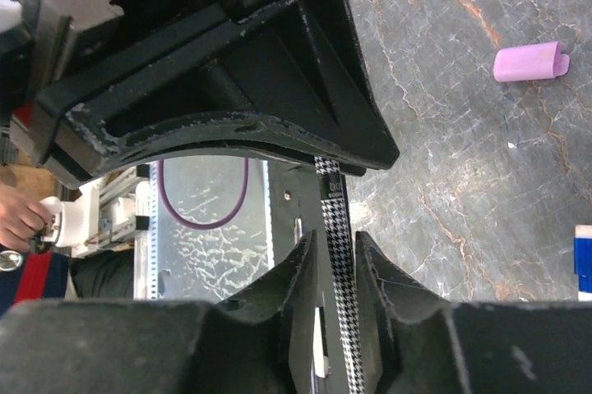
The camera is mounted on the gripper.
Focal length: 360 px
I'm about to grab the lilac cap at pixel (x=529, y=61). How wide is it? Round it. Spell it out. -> Two centimetres
